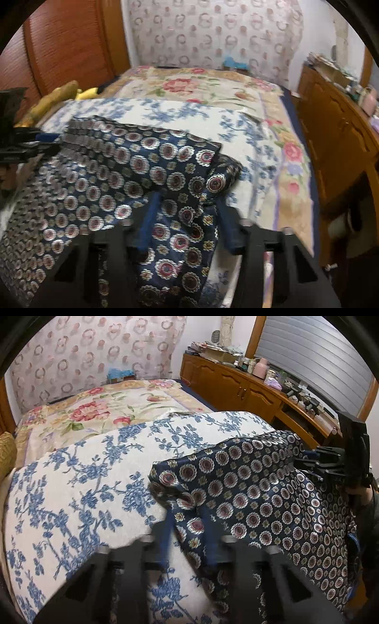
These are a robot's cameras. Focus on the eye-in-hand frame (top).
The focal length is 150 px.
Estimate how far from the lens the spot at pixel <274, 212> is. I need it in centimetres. 35.2 centimetres.
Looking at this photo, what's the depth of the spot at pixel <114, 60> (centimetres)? 110.2 centimetres.
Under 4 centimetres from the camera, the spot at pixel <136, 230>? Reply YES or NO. NO.
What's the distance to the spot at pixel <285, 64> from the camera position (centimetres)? 121.0 centimetres.
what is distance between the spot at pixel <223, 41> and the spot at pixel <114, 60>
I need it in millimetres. 1288 millimetres.
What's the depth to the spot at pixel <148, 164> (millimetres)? 123 millimetres.
